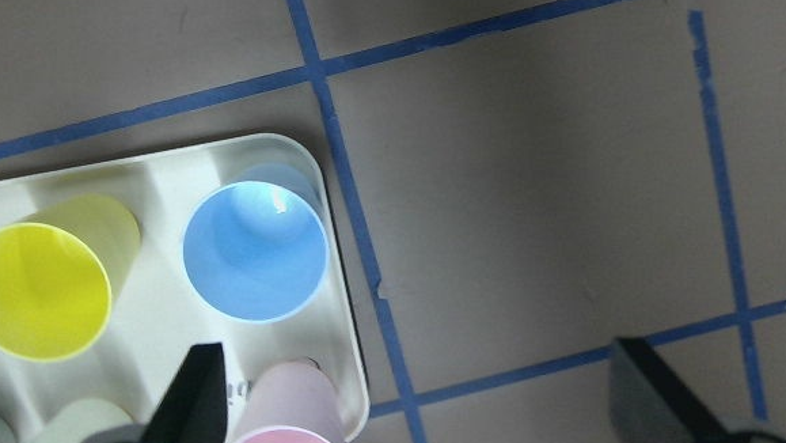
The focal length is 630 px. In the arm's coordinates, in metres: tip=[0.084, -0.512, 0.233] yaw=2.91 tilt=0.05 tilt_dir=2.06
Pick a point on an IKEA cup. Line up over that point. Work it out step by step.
IKEA cup: at (45, 276)
Where the gripper would land: (373, 159)
Offset right in the picture: about -0.189 m
Offset up in the picture: about -0.050 m
Picture right, in the arm's axes = (cos(yaw), sin(yaw)) = (cos(2.91), sin(2.91)) = (-0.973, 0.230)
Picture up, in the arm's axes = (-sin(yaw), cos(yaw)) = (-0.230, -0.973)
Move = offset right * picture right + offset up * picture up = -0.189 * (-0.973, 0.230) + (-0.050) * (-0.230, -0.973) = (0.195, 0.005) m
Target = tip + move = (0.084, -0.512) + (0.195, 0.005) = (0.279, -0.507) m
Length of the move = sqrt(0.195^2 + 0.005^2) = 0.195 m
Lined up already (within 0.02 m)? 0.195 >= 0.02, so no
